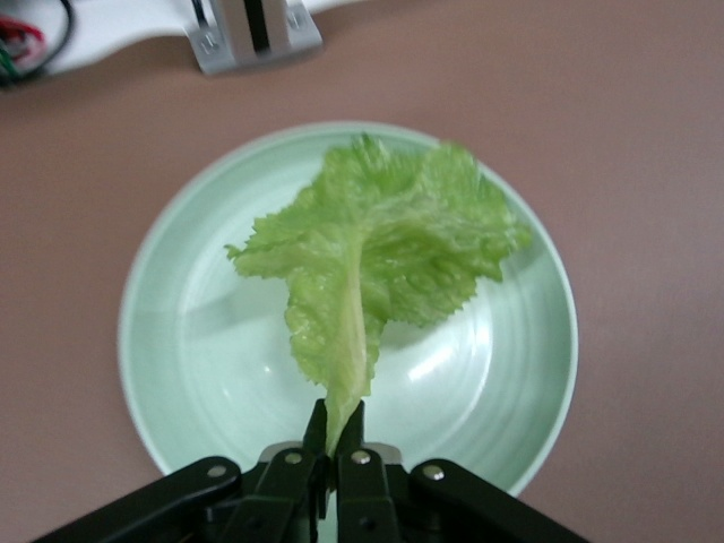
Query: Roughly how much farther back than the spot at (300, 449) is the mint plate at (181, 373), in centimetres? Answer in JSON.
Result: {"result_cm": 6.1}
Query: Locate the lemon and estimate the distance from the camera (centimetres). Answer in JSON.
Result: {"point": null, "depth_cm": null}
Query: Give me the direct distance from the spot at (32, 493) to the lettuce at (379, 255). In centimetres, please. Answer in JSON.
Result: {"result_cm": 17.2}
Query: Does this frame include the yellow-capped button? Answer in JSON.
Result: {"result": false}
